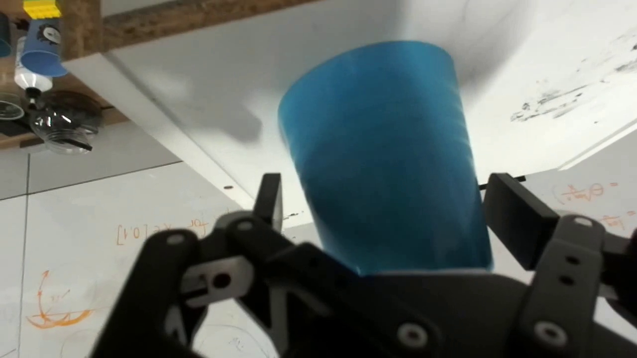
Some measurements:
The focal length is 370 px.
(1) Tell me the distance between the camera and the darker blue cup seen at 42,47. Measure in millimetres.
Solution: 931
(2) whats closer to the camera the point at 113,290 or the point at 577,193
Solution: point at 577,193
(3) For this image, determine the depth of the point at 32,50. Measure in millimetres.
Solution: 925
